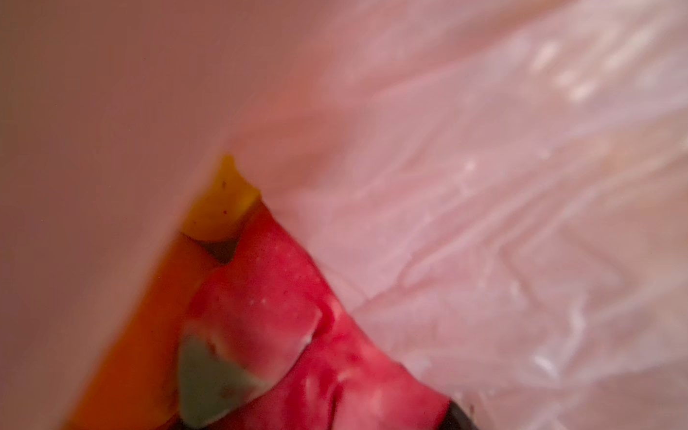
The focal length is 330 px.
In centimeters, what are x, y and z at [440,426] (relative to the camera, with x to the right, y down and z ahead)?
(2.4, 5.0, 8.1)

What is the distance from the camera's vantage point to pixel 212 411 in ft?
0.24

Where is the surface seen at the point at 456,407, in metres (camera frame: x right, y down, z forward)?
(0.028, 0.046, 0.083)

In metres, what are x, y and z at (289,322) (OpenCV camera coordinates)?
(-0.013, 0.024, 0.076)

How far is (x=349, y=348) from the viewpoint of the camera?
77 mm

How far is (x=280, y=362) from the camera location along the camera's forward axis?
0.07 m

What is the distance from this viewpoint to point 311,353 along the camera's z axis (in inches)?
2.95

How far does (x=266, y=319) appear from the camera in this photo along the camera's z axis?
75 millimetres

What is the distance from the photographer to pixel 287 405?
0.07 metres

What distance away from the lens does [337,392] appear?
0.07 metres

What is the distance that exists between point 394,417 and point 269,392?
0.03 meters

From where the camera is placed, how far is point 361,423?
0.07 meters

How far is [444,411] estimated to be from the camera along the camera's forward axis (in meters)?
0.08
